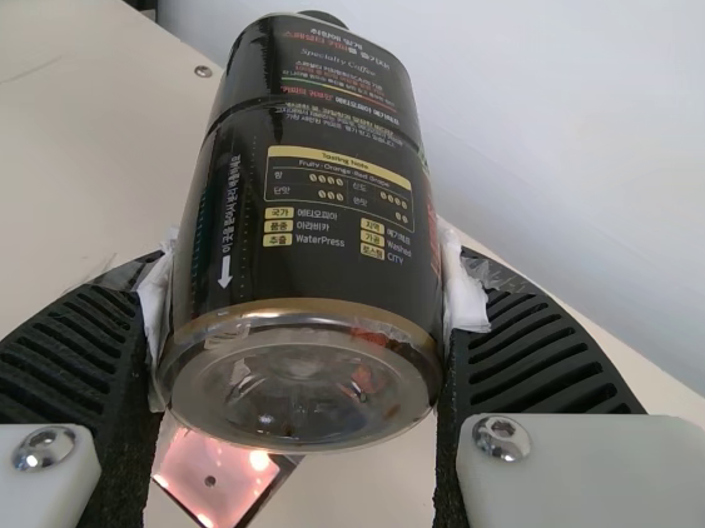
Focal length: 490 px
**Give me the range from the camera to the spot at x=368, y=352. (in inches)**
3.4 in

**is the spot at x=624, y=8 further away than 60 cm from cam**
no

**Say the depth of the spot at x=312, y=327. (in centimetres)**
8.1 cm

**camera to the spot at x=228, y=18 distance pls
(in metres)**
0.423 m

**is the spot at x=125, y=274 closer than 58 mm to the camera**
no

